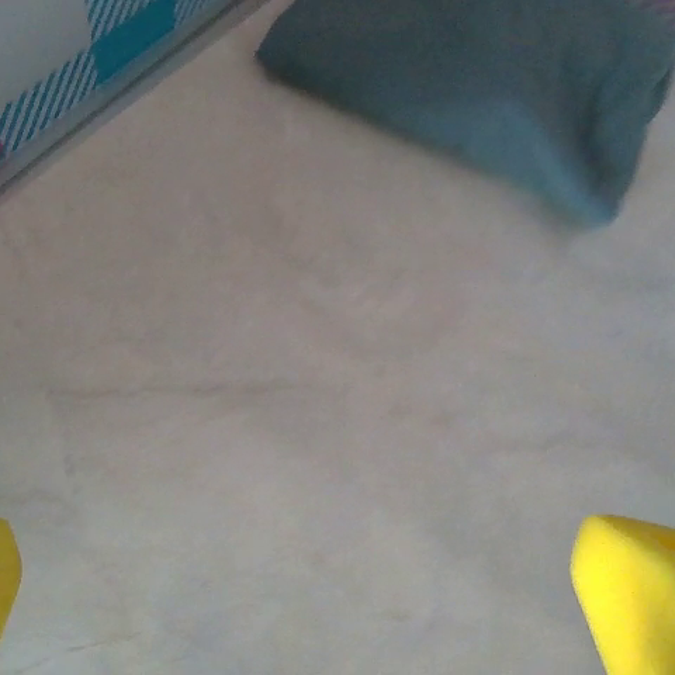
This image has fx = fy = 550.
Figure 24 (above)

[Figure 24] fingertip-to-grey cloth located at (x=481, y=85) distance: 12.0 inches.
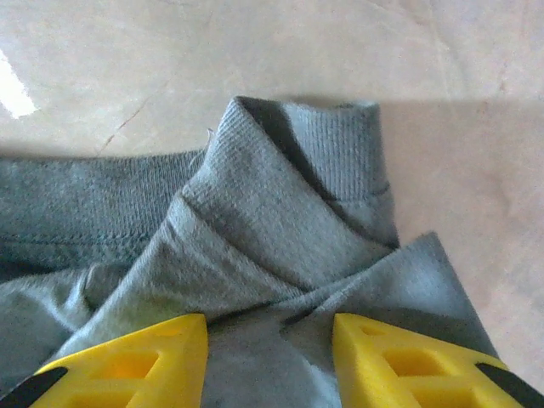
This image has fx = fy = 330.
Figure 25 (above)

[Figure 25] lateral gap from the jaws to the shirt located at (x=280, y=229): Right by 0.1 inches.
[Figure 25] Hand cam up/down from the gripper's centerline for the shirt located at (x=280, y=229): Up.
